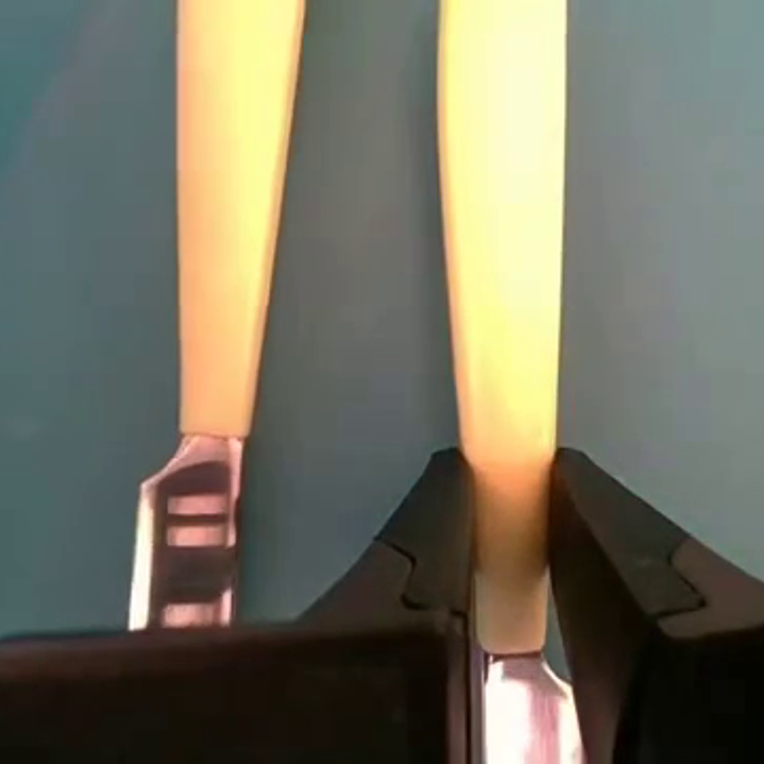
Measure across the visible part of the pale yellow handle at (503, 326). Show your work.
Real size ~ 1.5 cm
Opposite edges: (453, 326), (559, 326)
Apparent size = 559 - 453 = 106 px
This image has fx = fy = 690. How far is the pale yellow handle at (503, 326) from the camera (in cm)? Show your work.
Depth = focal length * real size / apparent size = 690 * 1.5 / 106 = 9.8 cm
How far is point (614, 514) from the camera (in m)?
0.082
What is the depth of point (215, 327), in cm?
10.5
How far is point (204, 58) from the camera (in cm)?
10.0
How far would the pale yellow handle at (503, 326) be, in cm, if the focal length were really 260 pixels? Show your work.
Depth = focal length * real size / apparent size = 260 * 1.5 / 106 = 3.7 cm
